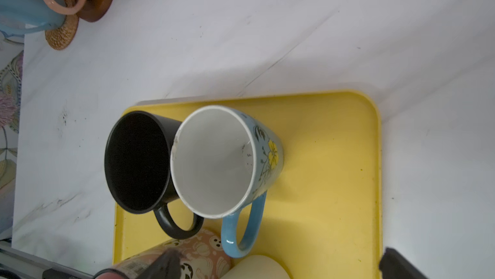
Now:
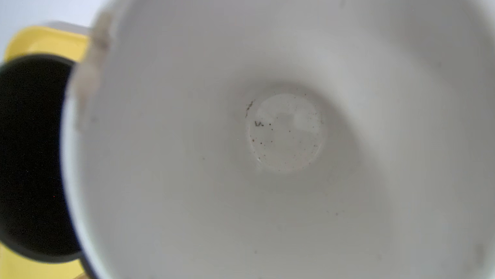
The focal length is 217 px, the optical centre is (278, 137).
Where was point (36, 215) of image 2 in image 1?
[136, 196]
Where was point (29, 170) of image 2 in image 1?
[132, 176]
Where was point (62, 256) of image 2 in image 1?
[147, 209]
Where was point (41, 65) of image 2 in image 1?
[132, 118]
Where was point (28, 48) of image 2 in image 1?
hidden
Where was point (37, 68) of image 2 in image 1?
[130, 120]
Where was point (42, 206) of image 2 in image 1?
[138, 193]
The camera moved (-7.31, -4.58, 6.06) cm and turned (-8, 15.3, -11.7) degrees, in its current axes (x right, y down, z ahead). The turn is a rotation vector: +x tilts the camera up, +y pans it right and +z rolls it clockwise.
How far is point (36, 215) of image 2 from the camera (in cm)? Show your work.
In image 1: (136, 196)
Lens distortion: small
Without the rotation = (136, 196) rotated by (8, -15.3, 11.7) degrees = (29, 132)
Disparity in y = 132 - 215 = -83 px
Pixels from centre = 132 - 137 = -5 px
Depth = (focal length · move down - pixels from centre · move ahead) / disparity = (217 · (-4.58) - (-5) · 6.06) / (-83) = (-993.86 - (-30.3)) / (-83) = -963.56 / (-83) = 11.6 cm
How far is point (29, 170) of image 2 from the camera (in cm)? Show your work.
In image 1: (132, 176)
Lens distortion: small
Without the rotation = (132, 176) rotated by (8, -15.3, 11.7) degrees = (25, 106)
Disparity in y = 106 - 170 = -64 px
Pixels from centre = 106 - 137 = -31 px
Depth = (focal length · move down - pixels from centre · move ahead) / disparity = (217 · (-4.58) - (-31) · 6.06) / (-64) = (-993.86 - (-187.86)) / (-64) = -806 / (-64) = 12.6 cm
